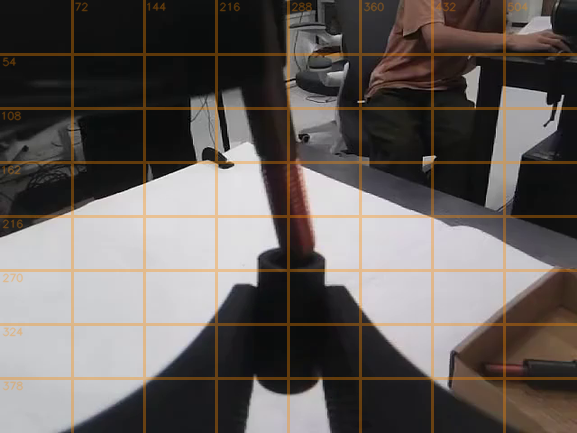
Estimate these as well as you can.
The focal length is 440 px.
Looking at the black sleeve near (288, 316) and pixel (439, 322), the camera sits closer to the black sleeve near (288, 316).
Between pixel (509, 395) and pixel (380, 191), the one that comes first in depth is pixel (509, 395).
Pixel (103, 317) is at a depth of 444 millimetres.
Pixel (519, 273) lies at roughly 446 millimetres from the camera.
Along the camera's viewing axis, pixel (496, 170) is 2019 millimetres out.
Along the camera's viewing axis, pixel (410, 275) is 458 millimetres out.
